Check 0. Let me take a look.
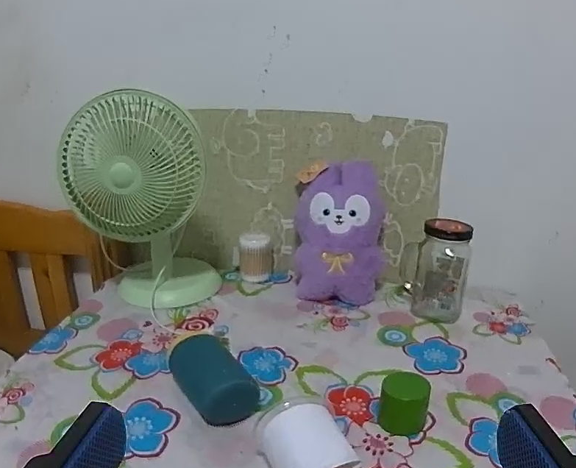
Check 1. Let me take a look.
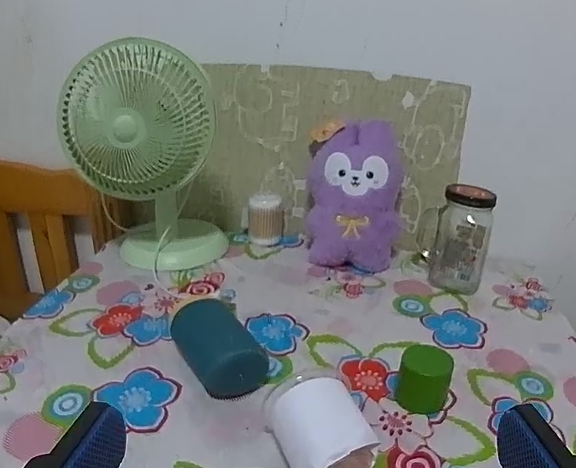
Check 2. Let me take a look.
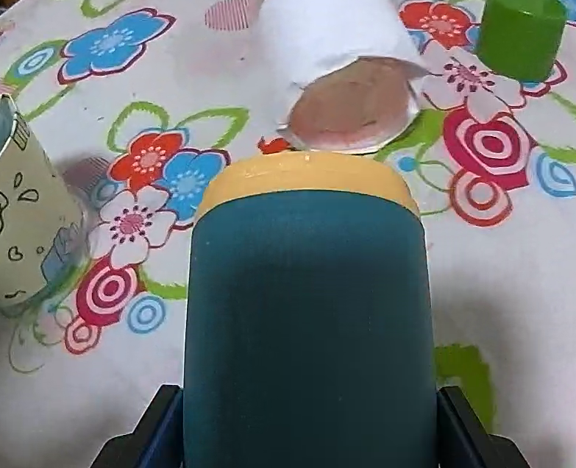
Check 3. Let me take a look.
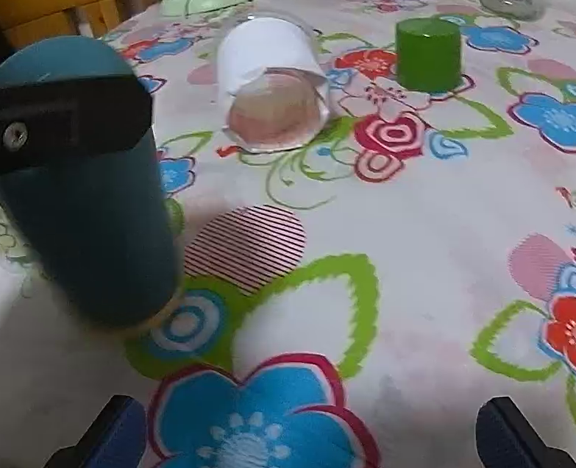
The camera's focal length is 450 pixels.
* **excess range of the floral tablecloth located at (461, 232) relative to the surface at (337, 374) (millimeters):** 44
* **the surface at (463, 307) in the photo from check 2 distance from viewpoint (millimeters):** 157
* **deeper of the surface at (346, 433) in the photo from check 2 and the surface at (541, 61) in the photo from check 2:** surface at (541, 61) in the photo from check 2
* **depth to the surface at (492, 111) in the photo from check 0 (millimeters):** 677
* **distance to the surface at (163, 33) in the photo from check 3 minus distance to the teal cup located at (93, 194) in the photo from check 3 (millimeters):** 411
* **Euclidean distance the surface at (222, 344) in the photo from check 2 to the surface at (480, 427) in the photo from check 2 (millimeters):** 61
